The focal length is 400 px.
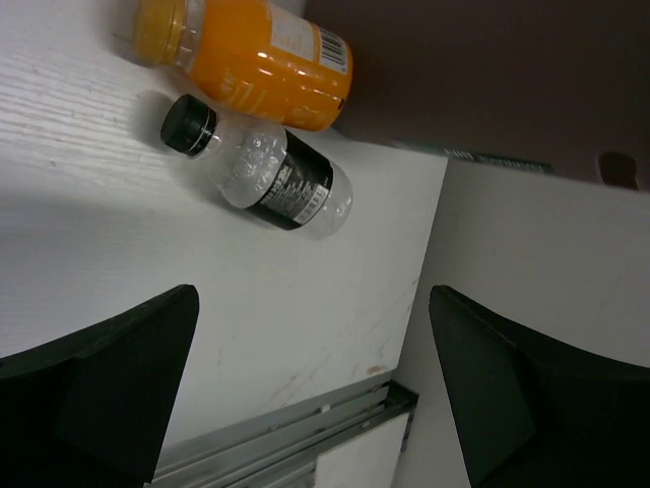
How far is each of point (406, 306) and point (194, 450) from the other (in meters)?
0.29

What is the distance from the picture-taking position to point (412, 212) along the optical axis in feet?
1.50

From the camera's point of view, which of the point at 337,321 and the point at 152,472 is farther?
the point at 337,321

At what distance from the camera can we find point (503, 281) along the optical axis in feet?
1.65

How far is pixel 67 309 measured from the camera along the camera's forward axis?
8.73 inches

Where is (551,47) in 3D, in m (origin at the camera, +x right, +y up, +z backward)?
(0.100, 0.090, -0.175)

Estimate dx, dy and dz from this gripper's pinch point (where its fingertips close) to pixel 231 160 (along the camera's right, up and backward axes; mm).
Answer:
(-50, 68, -81)

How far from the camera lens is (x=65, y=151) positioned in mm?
201

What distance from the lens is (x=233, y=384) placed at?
1.072 feet

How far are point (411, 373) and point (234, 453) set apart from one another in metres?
0.29

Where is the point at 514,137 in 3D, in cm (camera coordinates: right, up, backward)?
(10.1, 6.1, -21.4)

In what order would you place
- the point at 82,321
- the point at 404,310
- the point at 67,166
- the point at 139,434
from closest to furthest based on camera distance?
the point at 139,434 → the point at 67,166 → the point at 82,321 → the point at 404,310

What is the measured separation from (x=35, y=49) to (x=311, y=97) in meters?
0.13

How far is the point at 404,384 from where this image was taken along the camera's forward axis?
57.2 centimetres

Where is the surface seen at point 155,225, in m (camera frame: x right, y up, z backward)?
(-0.107, 0.015, -0.246)

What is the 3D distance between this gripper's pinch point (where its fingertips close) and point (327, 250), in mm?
218

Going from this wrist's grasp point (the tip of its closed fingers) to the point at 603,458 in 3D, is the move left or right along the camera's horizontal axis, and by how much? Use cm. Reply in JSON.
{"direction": "right", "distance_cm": 4.7}

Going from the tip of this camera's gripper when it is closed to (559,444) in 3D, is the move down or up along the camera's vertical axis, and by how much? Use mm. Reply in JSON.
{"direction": "down", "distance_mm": 17}

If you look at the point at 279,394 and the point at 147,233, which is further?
the point at 279,394

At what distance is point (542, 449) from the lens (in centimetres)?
7.1

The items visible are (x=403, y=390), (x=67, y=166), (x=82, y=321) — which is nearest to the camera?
(x=67, y=166)

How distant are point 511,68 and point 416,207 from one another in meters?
0.27

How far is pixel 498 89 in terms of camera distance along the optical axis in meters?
0.20

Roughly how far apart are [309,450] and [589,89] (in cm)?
41.1

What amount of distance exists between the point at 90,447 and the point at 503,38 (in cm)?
22.4

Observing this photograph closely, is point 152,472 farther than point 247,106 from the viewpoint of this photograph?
No

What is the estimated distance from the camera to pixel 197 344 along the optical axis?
0.29 m
